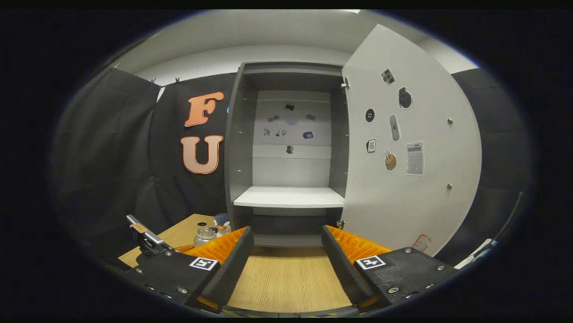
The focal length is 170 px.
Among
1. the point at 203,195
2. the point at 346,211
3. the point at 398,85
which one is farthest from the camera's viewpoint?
the point at 203,195

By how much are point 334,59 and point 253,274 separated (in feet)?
5.404

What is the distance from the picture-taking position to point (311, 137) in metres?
0.859

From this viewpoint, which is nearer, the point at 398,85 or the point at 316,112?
the point at 398,85

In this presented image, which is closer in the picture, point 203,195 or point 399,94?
point 399,94

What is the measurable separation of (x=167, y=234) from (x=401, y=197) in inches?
40.95

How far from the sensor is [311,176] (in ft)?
2.821

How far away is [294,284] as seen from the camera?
38.7 cm

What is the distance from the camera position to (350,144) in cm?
48.4

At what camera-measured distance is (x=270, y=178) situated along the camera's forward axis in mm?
877

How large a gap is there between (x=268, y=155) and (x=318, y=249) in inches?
23.58

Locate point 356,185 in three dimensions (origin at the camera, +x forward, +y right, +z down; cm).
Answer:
(42.3, 20.1, 7.5)

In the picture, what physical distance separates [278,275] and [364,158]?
0.530 meters

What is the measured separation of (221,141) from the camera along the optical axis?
3.372ft

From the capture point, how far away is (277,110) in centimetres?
87.1

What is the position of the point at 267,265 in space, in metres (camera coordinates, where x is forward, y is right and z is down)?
(0.504, -0.076, 0.461)

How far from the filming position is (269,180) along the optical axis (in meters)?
0.878

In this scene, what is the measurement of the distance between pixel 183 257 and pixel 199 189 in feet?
3.677

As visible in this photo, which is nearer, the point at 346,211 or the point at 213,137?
the point at 346,211

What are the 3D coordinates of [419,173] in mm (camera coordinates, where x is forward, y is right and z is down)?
(174, 195, 16)

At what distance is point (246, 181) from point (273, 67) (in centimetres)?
59.1

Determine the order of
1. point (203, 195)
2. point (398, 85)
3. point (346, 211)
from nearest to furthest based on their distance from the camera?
point (398, 85)
point (346, 211)
point (203, 195)

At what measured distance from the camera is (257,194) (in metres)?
0.666
